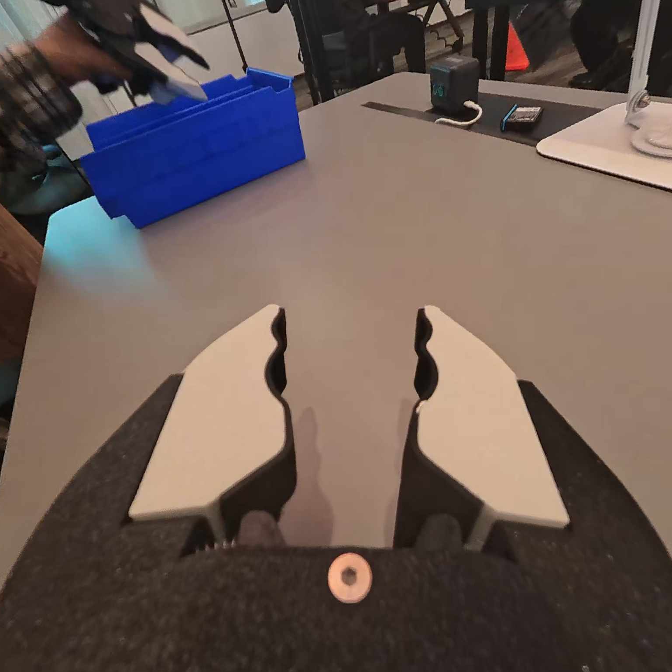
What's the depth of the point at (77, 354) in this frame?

Roughly 0.336 m.

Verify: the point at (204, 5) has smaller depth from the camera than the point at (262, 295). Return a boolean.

False

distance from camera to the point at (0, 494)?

Roughly 0.247 m.

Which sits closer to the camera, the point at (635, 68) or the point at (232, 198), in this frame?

The point at (635, 68).

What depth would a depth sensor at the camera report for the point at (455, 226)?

Roughly 0.329 m.

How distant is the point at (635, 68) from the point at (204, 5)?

Roughly 5.317 m.

